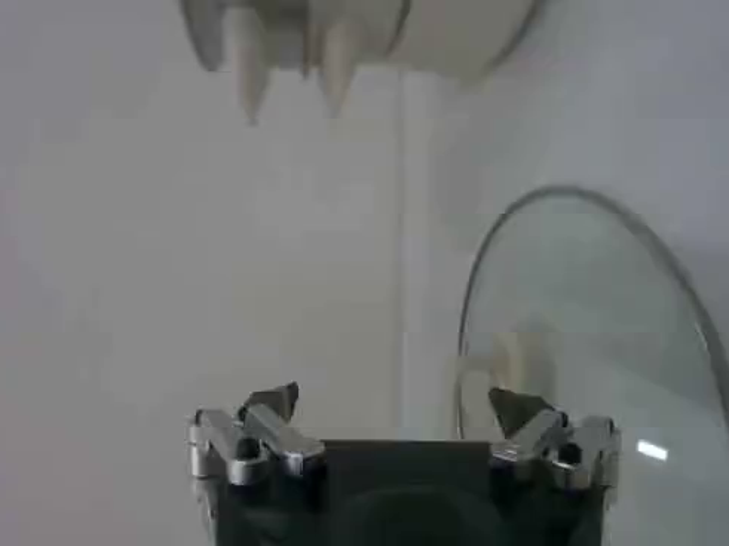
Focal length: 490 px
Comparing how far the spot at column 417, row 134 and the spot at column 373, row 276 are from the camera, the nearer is the spot at column 417, row 134.
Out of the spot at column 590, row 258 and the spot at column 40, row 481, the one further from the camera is the spot at column 40, row 481.
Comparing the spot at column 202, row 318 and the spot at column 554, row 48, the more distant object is the spot at column 202, row 318.
